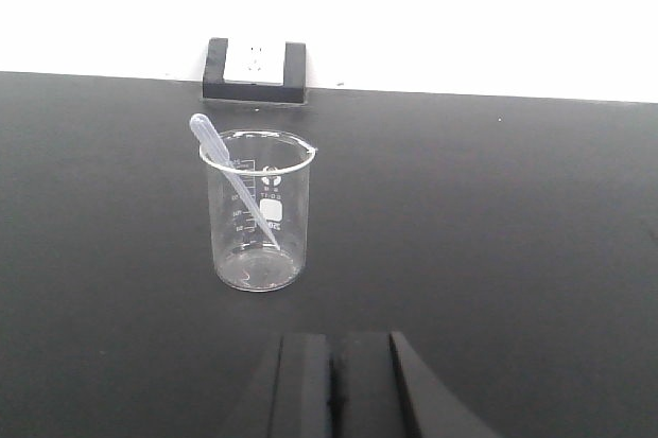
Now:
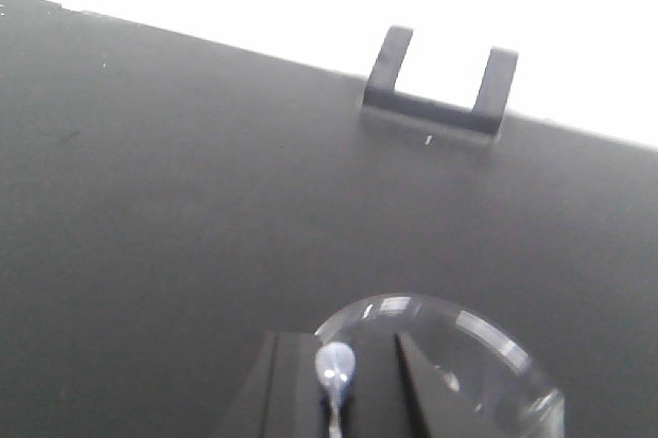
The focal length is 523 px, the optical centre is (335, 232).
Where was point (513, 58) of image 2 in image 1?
[302, 47]
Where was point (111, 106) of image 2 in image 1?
[4, 125]
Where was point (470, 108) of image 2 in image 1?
[281, 83]
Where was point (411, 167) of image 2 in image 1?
[248, 126]
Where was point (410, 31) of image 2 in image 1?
[225, 40]
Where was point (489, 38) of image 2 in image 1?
[283, 36]
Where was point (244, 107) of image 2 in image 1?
[111, 111]
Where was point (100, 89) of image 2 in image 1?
out of view
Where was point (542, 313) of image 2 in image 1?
[342, 178]
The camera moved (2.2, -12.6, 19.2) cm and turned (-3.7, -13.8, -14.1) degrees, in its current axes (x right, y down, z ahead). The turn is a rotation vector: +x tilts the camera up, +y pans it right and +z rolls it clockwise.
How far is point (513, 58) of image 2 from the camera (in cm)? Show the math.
In image 1: (302, 47)
Lens distortion: small
Without the rotation = (302, 47) rotated by (3.7, 13.8, 14.1) degrees = (482, 16)
Disparity in y = 16 - 58 = -42 px
Pixels from centre = 16 - 232 = -216 px
Depth = (focal length * move down - pixels from centre * move ahead) / disparity = (523 * (-12.6) - (-216) * 19.2) / (-42) = (-6589.8 - (-4147.2)) / (-42) = -2442.6 / (-42) = 58.2 cm
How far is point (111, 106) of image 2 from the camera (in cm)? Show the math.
In image 1: (4, 125)
Lens distortion: small
Without the rotation = (4, 125) rotated by (3.7, 13.8, 14.1) degrees = (190, 46)
Disparity in x = 190 - 111 = 79 px
Pixels from centre = 190 - 335 = -145 px
Depth = (focal length * move right - pixels from centre * move ahead) / disparity = (523 * 2.2 - (-145) * 19.2) / 79 = (1150.6 - (-2784)) / 79 = 3934.6 / 79 = 49.8 cm
